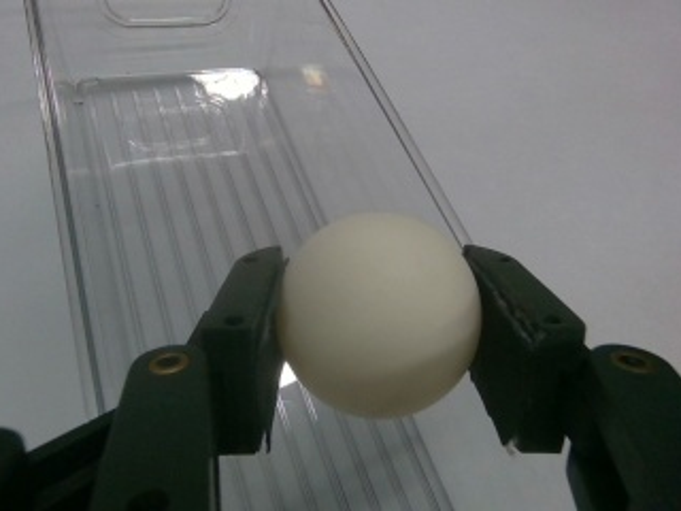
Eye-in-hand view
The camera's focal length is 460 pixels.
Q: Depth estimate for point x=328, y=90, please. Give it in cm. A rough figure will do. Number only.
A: 26
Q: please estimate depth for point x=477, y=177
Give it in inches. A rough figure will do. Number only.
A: 10
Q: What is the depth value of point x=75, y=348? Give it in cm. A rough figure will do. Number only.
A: 16
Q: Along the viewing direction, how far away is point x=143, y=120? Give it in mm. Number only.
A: 216
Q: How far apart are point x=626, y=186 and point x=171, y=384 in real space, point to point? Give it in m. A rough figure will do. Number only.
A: 0.30
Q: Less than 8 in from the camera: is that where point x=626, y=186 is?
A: no
